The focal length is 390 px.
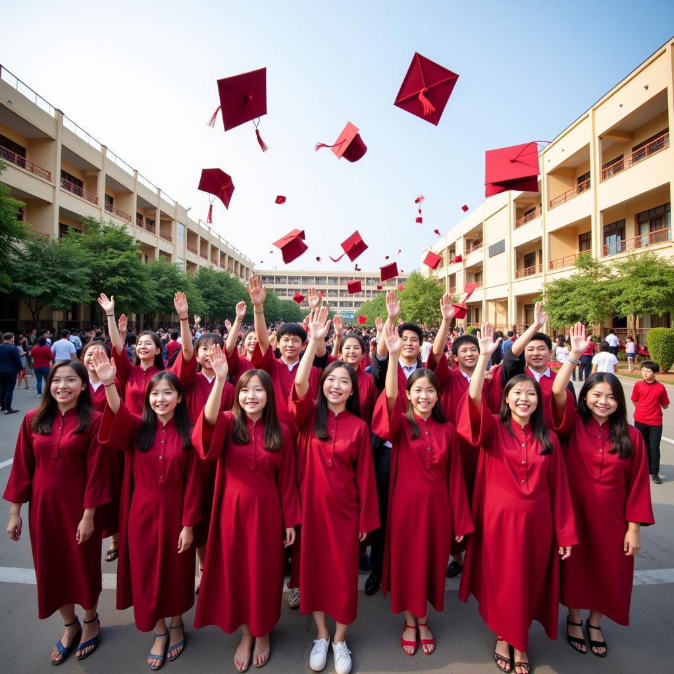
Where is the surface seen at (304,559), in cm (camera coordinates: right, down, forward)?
(-20, 136, 240)

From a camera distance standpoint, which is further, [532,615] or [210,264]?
[210,264]

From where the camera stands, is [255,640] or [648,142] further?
[648,142]

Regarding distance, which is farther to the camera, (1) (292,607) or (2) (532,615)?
(1) (292,607)

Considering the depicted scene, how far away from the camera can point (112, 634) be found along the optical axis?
8.16 feet

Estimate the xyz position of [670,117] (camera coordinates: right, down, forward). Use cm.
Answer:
(1219, -803, 1434)

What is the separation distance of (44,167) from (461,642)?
963 inches

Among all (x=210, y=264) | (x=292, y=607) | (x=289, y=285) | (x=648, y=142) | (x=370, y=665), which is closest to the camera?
(x=370, y=665)

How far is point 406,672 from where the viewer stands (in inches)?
87.6

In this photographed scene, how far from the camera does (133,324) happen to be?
26641 millimetres

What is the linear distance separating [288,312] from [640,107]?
155 ft

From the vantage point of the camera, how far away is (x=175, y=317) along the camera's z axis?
1271 inches

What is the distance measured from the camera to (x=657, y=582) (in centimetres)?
303

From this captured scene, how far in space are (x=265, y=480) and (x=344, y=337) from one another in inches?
74.1

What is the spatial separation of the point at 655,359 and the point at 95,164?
2848cm

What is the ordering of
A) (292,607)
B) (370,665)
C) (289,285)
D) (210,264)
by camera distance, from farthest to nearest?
(289,285) > (210,264) > (292,607) > (370,665)

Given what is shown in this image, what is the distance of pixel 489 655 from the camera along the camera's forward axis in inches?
92.5

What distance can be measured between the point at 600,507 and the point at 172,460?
8.64 feet

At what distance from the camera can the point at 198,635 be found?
8.18ft

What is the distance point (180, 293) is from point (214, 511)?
6.27ft

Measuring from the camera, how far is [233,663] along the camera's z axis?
7.48 ft

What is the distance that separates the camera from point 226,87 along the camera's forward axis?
3.78 m

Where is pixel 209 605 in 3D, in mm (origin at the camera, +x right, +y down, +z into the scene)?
(-765, 1611, 2355)
